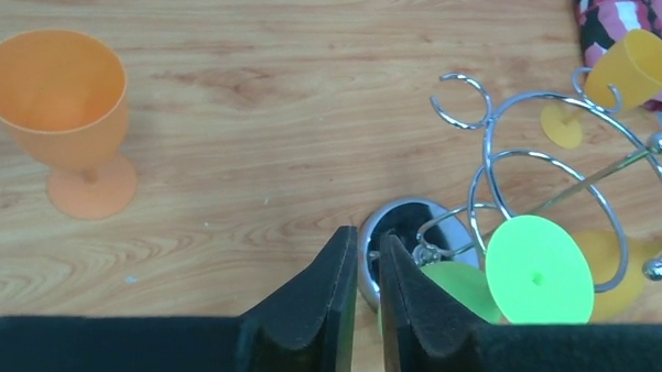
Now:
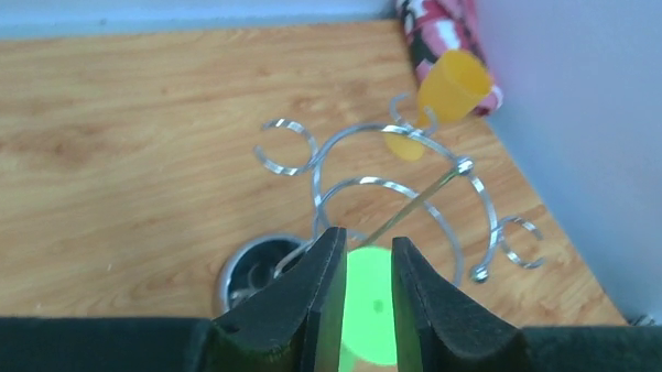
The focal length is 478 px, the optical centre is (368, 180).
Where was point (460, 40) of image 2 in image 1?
[642, 24]
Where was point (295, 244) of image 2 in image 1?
[435, 213]
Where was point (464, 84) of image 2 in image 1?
[646, 69]
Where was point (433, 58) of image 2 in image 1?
[608, 41]
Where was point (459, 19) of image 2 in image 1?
[645, 0]
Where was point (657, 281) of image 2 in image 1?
out of view
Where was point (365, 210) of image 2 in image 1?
[510, 191]
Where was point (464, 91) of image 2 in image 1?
[647, 77]
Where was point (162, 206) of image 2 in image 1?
[318, 153]
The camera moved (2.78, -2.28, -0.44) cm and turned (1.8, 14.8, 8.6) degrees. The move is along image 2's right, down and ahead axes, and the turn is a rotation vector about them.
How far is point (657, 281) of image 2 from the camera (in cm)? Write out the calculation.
In image 1: out of view, so can't triangulate
Depth: about 80.8 cm
